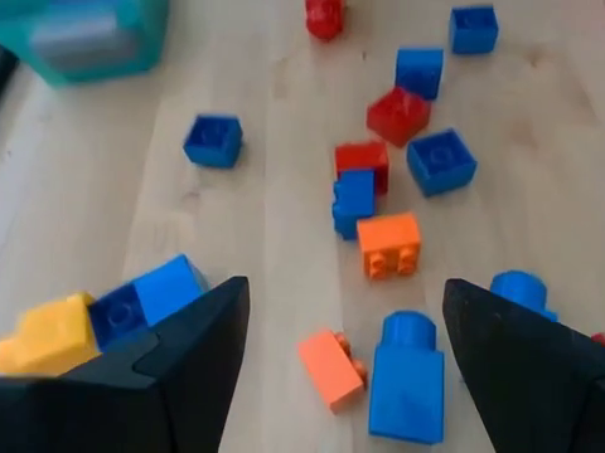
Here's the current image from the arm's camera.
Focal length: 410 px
<question>I'm checking: the orange block near (391, 246) further than 10 inches from the camera? (Y/N)</question>
<answer>N.</answer>
<question>What is the depth value of the surface at (53, 209) (inches)?</question>
<answer>12</answer>
<question>what depth is the blue block near (406, 376) at
[inches]</question>
<answer>7</answer>
